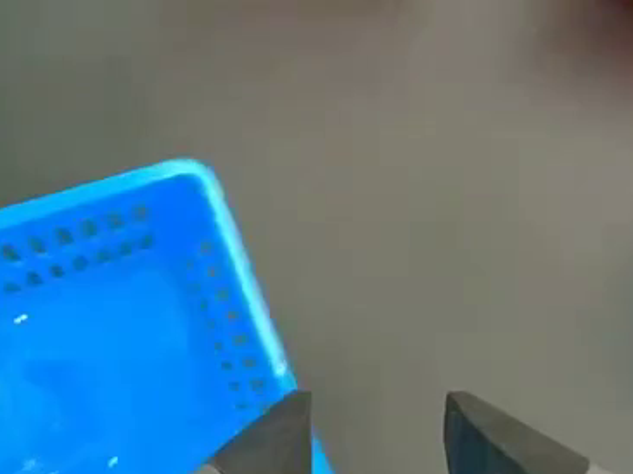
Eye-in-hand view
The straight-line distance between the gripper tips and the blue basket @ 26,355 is thirteen centimetres.
